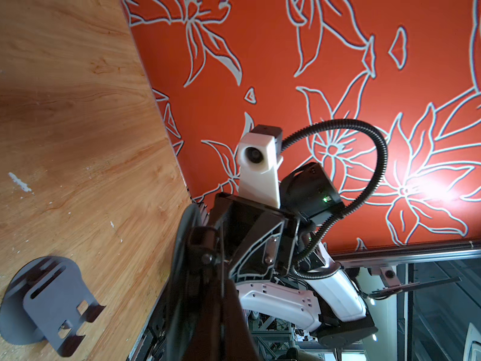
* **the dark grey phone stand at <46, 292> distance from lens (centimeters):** 22.4
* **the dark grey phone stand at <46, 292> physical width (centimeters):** 9.1
